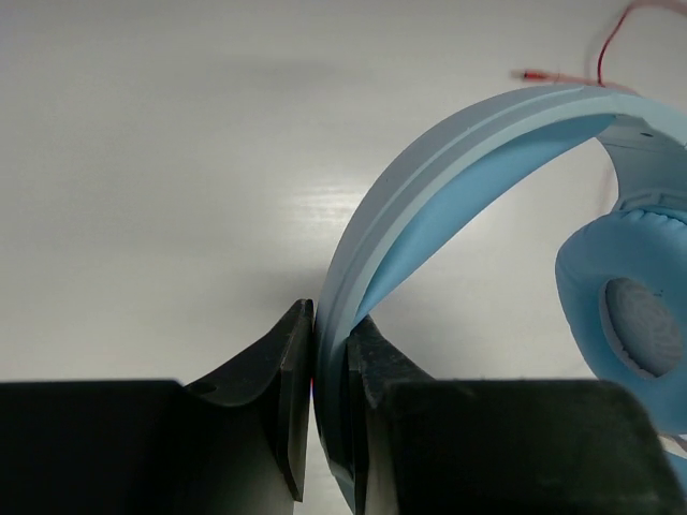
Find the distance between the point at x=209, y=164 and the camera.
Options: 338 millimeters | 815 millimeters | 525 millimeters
338 millimeters
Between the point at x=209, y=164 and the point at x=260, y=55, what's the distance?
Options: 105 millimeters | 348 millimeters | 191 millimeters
105 millimeters
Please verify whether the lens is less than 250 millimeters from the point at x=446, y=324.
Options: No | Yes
No
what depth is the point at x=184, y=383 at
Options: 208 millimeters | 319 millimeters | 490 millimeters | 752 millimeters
319 millimeters
